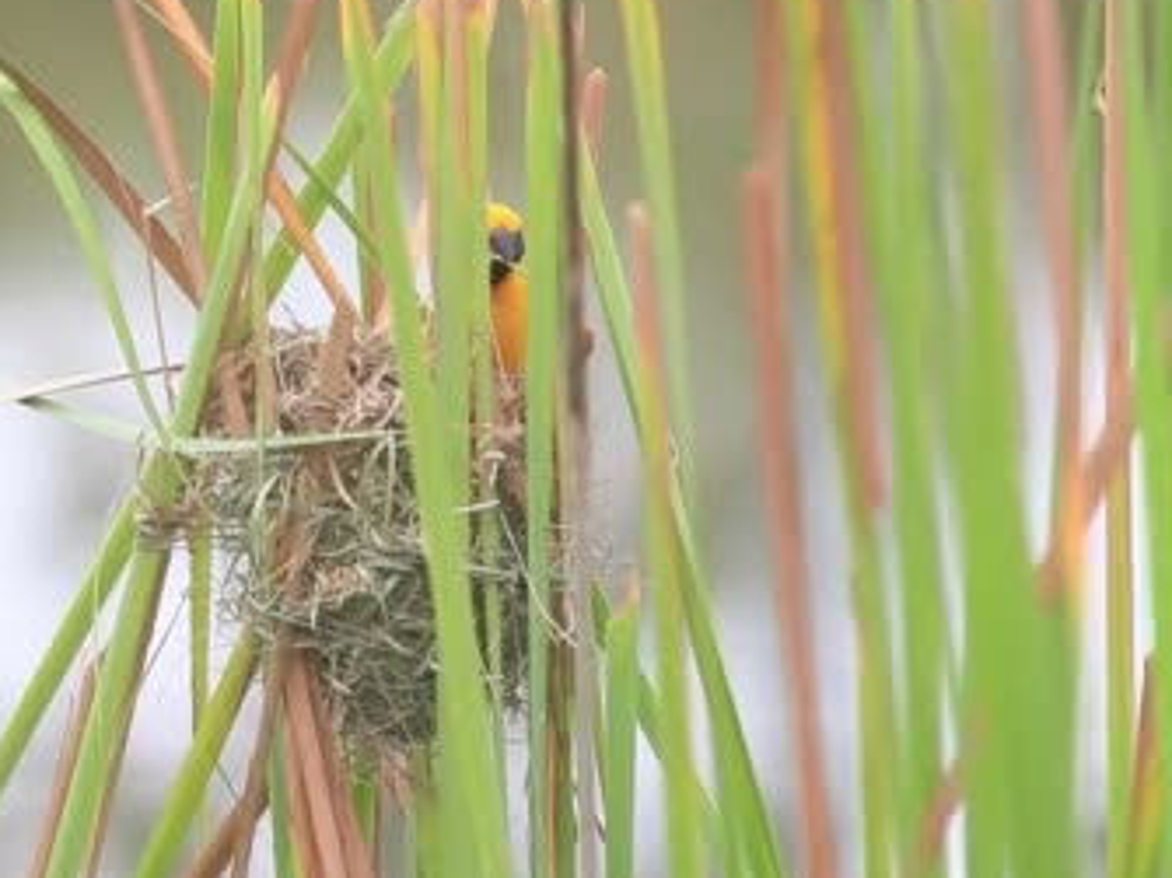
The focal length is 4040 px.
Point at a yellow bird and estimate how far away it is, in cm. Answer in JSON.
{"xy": [509, 288], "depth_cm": 165.8}
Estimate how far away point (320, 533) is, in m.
1.241
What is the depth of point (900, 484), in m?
0.874
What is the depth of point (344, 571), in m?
1.219
